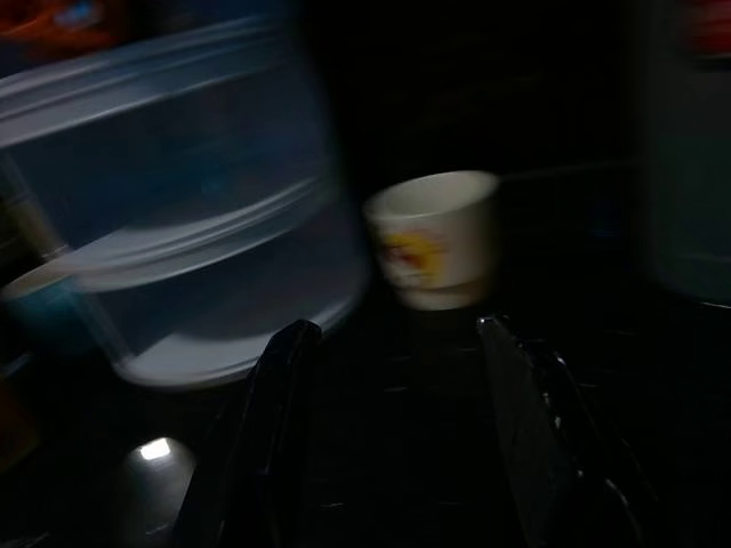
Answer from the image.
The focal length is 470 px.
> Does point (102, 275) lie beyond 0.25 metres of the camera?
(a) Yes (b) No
(a) Yes
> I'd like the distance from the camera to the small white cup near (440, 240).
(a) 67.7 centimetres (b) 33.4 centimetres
(b) 33.4 centimetres
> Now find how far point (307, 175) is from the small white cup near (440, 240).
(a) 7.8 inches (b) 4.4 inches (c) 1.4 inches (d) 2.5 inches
(b) 4.4 inches
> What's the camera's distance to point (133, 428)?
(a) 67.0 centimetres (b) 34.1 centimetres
(b) 34.1 centimetres
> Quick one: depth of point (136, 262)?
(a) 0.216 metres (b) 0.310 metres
(b) 0.310 metres
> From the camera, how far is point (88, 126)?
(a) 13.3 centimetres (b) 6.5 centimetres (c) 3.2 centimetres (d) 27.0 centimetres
(d) 27.0 centimetres
